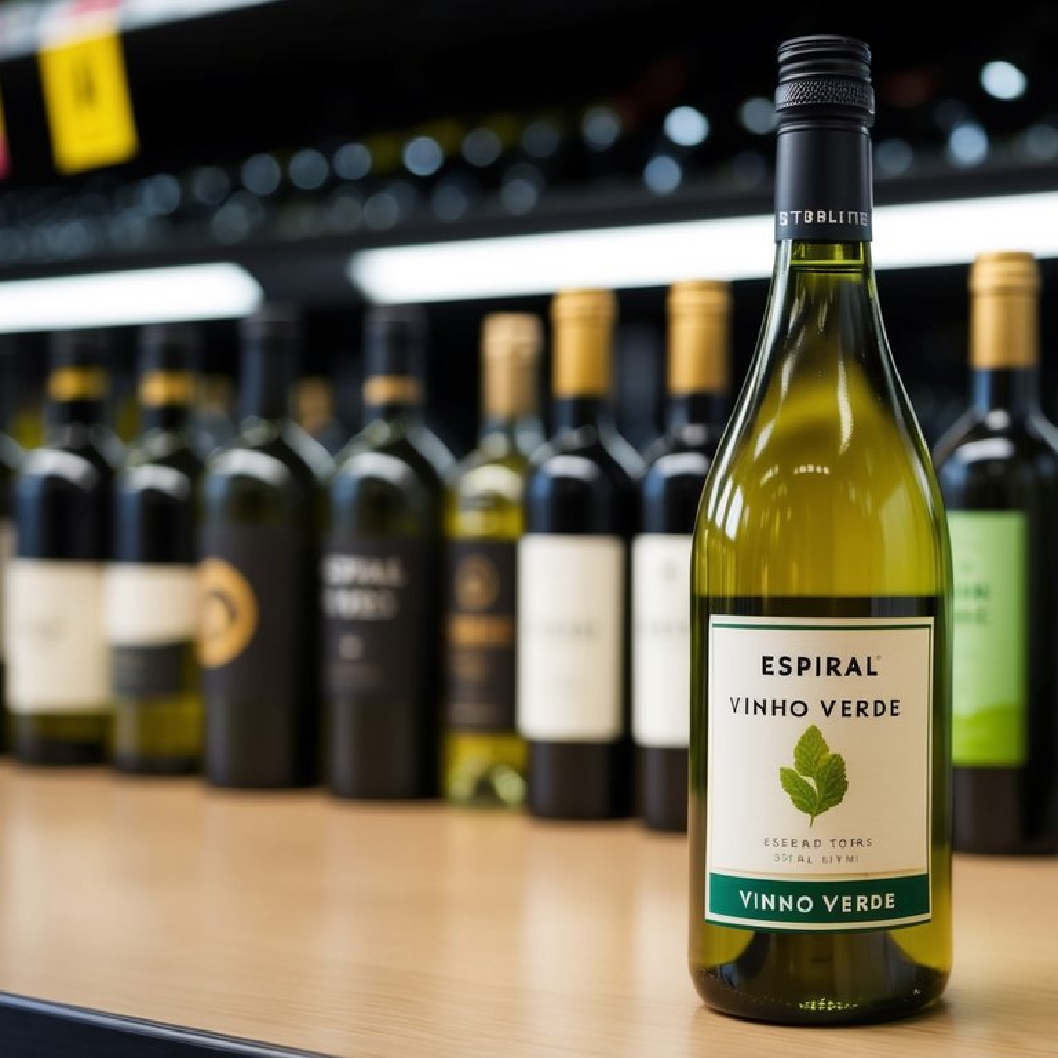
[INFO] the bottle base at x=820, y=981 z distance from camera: 82.6 cm
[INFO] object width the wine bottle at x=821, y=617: 7.8 cm
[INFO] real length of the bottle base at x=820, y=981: 7.9 cm
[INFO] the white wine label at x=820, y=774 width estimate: 6.8 cm
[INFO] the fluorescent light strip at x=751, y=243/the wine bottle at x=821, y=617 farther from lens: the fluorescent light strip
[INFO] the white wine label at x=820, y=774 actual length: 9.6 cm
